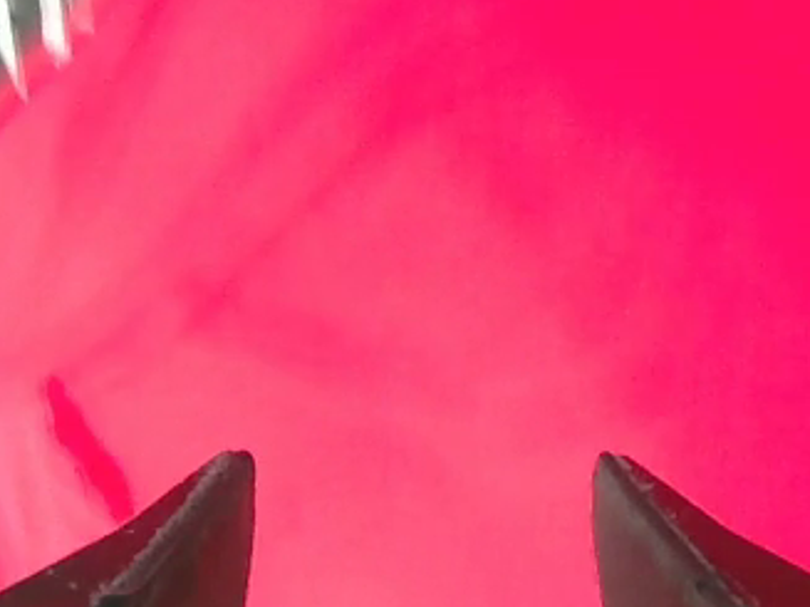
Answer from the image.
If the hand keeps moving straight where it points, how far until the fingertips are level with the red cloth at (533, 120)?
16.4 cm or so.
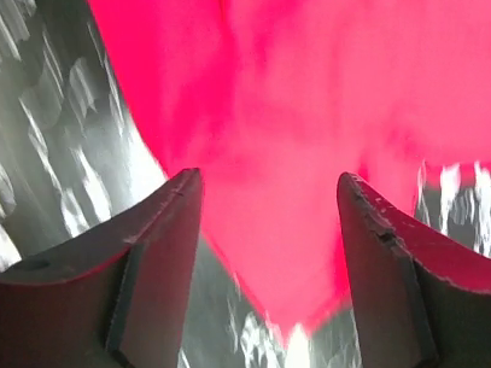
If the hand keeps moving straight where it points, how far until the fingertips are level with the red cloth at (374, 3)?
20.4 cm or so.
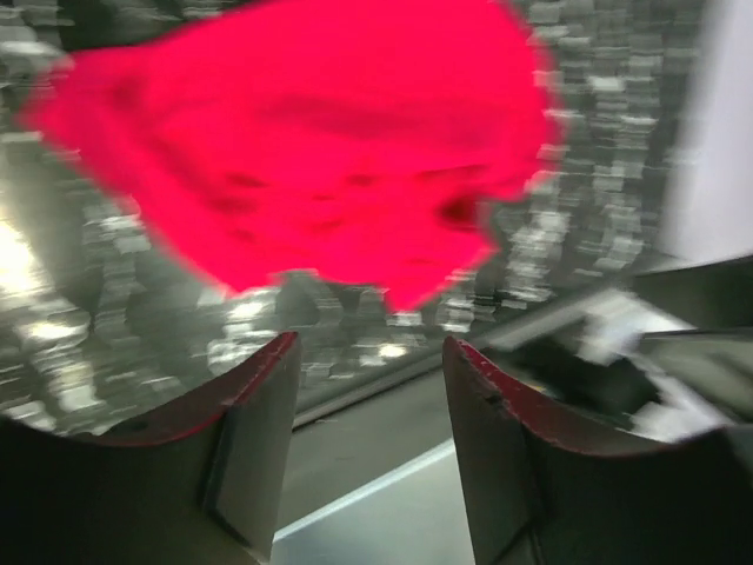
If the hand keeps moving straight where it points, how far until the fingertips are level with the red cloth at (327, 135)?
19.9 cm or so.
